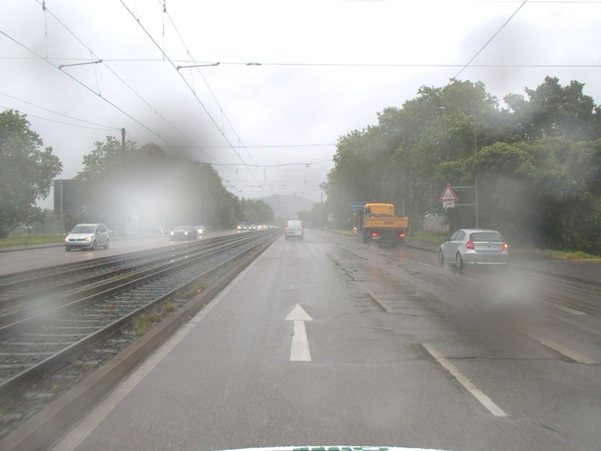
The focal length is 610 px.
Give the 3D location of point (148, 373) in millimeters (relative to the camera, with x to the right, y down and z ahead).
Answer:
(-1558, 1446, 6275)

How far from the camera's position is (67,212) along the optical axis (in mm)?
59762

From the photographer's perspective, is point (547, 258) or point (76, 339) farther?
point (547, 258)

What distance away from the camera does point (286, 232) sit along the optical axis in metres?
55.9

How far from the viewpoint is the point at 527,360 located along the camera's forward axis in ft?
22.4

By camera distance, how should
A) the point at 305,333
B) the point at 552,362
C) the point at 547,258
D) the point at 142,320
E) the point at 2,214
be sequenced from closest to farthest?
1. the point at 552,362
2. the point at 305,333
3. the point at 142,320
4. the point at 547,258
5. the point at 2,214

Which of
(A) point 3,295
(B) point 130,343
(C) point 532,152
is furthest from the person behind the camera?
(C) point 532,152

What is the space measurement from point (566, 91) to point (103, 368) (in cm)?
4942

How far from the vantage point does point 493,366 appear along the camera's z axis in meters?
6.50

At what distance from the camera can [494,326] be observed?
9.10 m

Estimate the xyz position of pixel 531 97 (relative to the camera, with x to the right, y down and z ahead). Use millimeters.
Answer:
(19221, -10180, 50118)

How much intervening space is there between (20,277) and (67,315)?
798 cm

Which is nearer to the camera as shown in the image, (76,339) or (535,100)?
(76,339)

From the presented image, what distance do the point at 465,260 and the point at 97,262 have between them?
571 inches

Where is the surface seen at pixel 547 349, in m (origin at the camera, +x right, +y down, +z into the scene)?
(3.09, 1.48, 7.57)

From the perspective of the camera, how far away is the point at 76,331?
31.3 feet

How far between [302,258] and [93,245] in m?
18.0

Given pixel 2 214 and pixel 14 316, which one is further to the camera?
pixel 2 214

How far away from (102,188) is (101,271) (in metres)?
59.5

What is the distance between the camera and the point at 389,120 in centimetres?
7464

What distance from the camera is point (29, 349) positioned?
814 cm

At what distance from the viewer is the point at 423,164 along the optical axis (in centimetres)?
5618

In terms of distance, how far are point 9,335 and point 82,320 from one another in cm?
164
